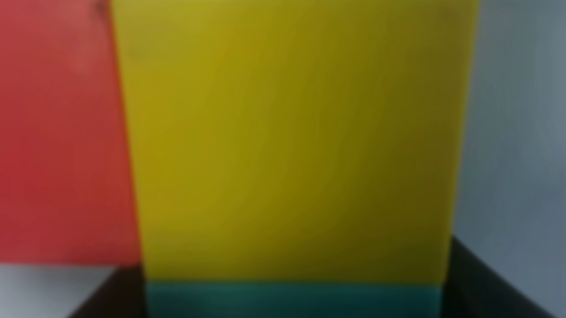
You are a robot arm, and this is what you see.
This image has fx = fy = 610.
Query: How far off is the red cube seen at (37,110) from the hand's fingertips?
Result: 58 millimetres
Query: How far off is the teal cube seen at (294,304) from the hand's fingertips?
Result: 29 millimetres
